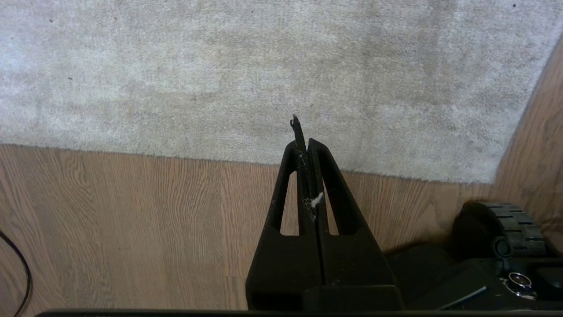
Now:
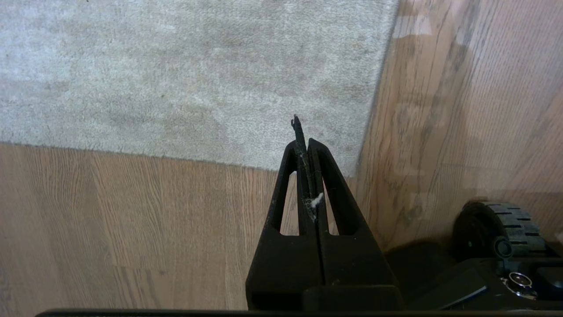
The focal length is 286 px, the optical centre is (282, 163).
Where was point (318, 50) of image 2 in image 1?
[481, 58]
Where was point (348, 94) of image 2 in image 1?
[506, 102]
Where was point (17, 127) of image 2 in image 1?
[152, 139]
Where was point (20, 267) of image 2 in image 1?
[129, 277]
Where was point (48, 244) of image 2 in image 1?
[160, 255]
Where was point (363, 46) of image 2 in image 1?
[530, 53]
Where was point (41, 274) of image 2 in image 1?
[148, 285]
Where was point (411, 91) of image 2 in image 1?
out of view
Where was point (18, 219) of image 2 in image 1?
[134, 231]
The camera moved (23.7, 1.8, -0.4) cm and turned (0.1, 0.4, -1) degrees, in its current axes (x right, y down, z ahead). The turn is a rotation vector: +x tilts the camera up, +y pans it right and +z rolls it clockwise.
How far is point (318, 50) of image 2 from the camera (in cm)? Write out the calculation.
Match in image 1: (481, 58)
Lens distortion: small
Corrected for the turn = (481, 58) rotated by (-0.1, -0.4, 1) degrees = (480, 63)
Disparity in x = 480 - 318 = 162 px
Pixels from centre = 480 - 282 = 198 px
Depth = (focal length * move right - pixels from centre * move ahead) / disparity = (286 * 23.7 - 198 * (-0.4)) / 162 = (6778.2 - (-79.2)) / 162 = 6857.4 / 162 = 42.3 cm
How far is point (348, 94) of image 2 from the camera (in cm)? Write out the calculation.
Match in image 1: (506, 102)
Lens distortion: small
Corrected for the turn = (506, 102) rotated by (-0.1, -0.4, 1) degrees = (504, 107)
Disparity in x = 504 - 348 = 156 px
Pixels from centre = 504 - 282 = 222 px
Depth = (focal length * move right - pixels from centre * move ahead) / disparity = (286 * 23.7 - 222 * (-0.4)) / 156 = (6778.2 - (-88.8)) / 156 = 6867 / 156 = 44.0 cm
